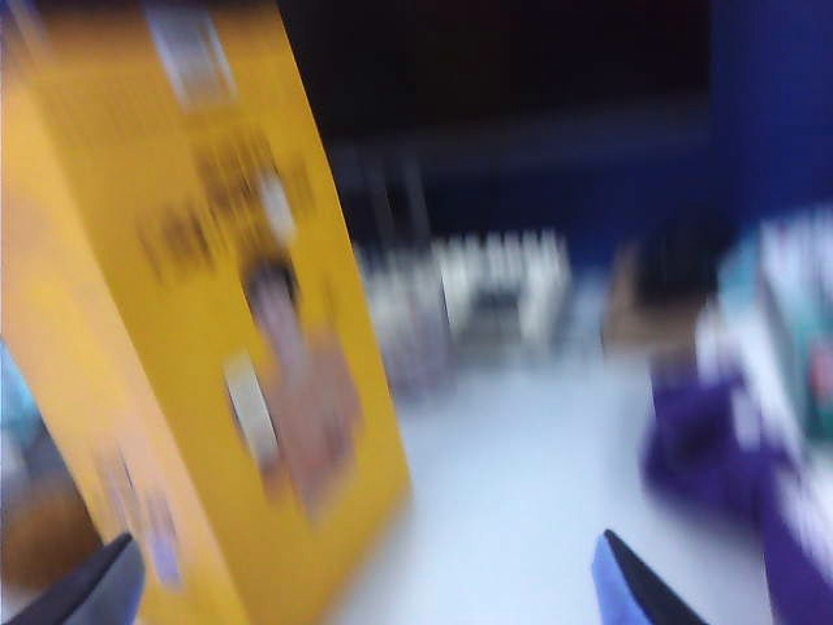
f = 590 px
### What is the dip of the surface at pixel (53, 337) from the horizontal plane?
Roughly 87°.

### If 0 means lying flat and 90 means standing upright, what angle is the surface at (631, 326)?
Roughly 8°.

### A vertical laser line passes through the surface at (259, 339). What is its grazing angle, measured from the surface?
Roughly 4°.

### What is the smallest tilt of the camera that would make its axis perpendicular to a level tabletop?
Roughly 67°.

